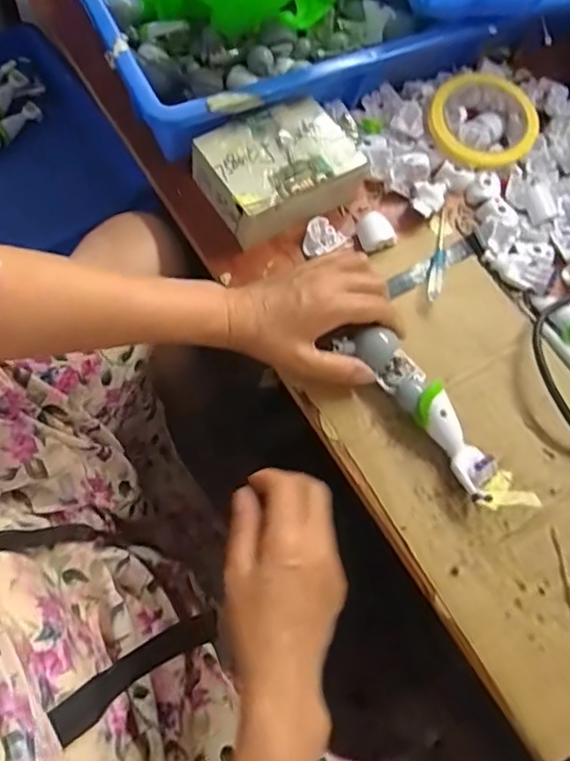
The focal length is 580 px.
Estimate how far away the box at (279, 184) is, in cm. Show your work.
Edges: (208, 202), (350, 136)
True span ≈ 13.7 cm
Apparent span = √((350 − 208)² + (202 − 136)²) = 157 px
Distance = focal length × true span / apparent span = 580 × 13.7 / 157 = 50.6 cm
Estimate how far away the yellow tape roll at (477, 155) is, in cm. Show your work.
Edges: (425, 122), (539, 122)
True span ≈ 10.6 cm
Apparent span = 539 − 425 = 114 px
Distance = focal length × true span / apparent span = 580 × 10.6 / 114 = 53.9 cm
